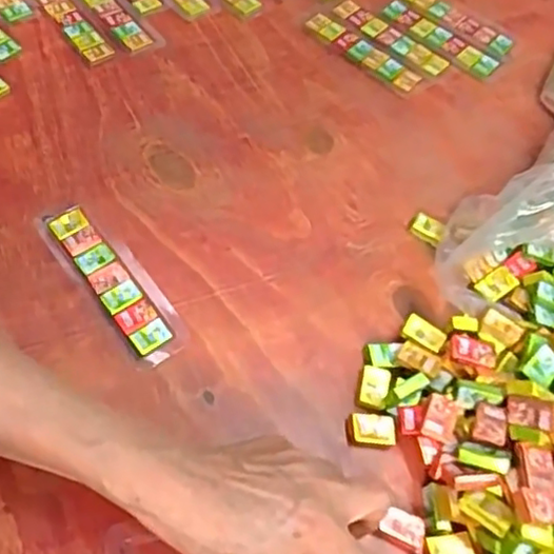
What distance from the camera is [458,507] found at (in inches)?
15.98

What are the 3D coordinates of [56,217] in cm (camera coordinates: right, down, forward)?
(-16.0, -4.3, 44.9)

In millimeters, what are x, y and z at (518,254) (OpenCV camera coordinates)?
(170, -21, 517)

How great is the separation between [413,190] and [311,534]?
0.295m

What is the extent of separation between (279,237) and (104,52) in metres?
0.234

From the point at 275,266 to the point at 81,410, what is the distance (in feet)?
0.640

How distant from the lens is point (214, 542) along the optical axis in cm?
32.8

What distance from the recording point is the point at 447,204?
54.5 cm

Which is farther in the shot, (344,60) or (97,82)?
(344,60)

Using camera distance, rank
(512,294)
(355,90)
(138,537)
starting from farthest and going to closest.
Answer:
1. (355,90)
2. (512,294)
3. (138,537)

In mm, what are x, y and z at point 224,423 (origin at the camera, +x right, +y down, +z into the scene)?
(-35, 88, 418)

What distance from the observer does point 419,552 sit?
0.408 metres

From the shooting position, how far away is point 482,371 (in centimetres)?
44.6

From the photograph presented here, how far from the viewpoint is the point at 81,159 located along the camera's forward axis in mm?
488

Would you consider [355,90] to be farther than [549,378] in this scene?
Yes

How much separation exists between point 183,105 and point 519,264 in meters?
0.286

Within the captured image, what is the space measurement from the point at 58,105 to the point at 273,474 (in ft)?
1.094

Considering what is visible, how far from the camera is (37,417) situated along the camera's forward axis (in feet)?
1.032

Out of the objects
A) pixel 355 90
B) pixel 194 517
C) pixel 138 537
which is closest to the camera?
pixel 194 517

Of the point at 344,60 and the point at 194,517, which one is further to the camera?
the point at 344,60

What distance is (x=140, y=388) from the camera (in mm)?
414

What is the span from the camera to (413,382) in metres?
0.439

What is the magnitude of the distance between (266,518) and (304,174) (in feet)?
0.913
